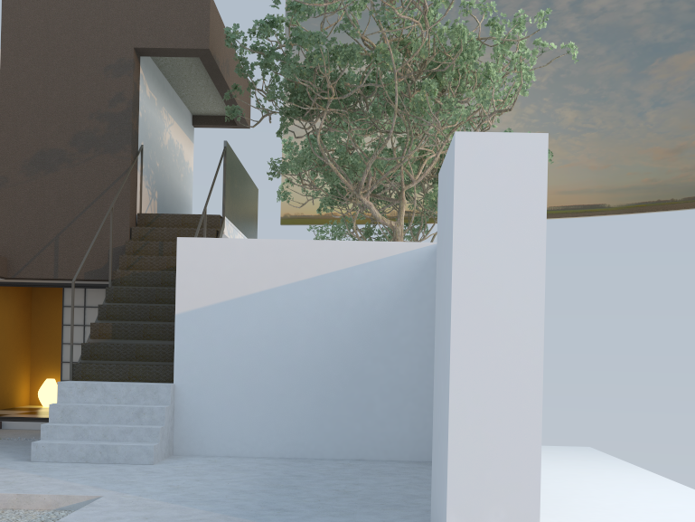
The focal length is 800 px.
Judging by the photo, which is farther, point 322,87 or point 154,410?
point 322,87

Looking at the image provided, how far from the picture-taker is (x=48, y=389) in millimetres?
13402

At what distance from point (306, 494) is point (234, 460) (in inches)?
80.3

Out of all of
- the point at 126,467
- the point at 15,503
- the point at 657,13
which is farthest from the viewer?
the point at 657,13

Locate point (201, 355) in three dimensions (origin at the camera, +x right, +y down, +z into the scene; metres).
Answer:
(-1.50, 0.98, 8.18)

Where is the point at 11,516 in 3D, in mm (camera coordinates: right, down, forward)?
(-2353, 1775, 5432)

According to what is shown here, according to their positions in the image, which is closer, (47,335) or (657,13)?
(47,335)

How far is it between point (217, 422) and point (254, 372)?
0.65 m

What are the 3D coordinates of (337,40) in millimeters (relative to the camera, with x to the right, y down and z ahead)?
(-276, -6169, 23387)

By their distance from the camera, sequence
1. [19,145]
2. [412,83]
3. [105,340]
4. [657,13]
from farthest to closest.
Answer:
[657,13], [19,145], [412,83], [105,340]

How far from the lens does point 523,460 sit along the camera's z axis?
4056 millimetres

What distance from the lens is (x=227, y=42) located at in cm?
1013

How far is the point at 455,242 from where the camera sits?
420 cm

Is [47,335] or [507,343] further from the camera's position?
[47,335]

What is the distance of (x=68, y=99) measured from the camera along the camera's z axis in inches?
423

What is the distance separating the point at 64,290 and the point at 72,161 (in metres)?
1.84

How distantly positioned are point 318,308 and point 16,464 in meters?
3.23

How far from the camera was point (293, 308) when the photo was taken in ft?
27.0

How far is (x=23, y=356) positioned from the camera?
1358 cm

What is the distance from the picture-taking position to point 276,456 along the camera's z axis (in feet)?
26.4

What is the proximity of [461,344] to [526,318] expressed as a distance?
14.3 inches

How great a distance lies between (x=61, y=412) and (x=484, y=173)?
5383 millimetres

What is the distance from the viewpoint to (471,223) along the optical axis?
13.8 feet
